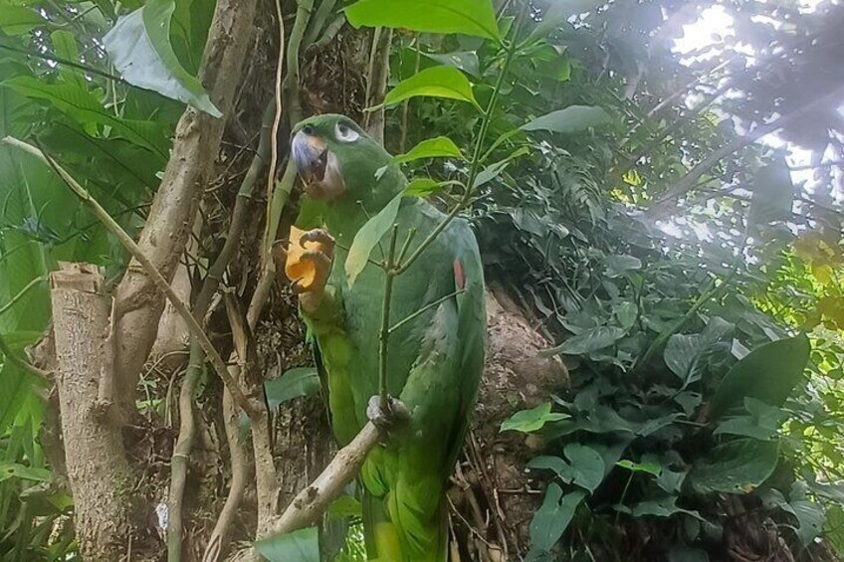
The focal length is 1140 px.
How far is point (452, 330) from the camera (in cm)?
84.7
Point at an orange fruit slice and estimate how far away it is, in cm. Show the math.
Position in the image: (300, 264)
Edges: (297, 228), (304, 289)
Apparent size = sqrt((304 - 297)^2 + (289 - 228)^2) = 61 px
Physical size ≈ 4.1 cm
Depth = focal length * physical size / apparent size = 1140 * 4.1 / 61 = 76.6 cm
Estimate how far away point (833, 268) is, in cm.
108.8
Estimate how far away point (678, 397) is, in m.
1.041
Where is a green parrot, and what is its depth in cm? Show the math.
Position in the image: (414, 345)
Edges: (346, 118), (434, 560)
Apparent size = sqrt((434 - 346)^2 + (560 - 118)^2) = 451 px
Physical size ≈ 33.7 cm
Depth = focal length * physical size / apparent size = 1140 * 33.7 / 451 = 85.2 cm
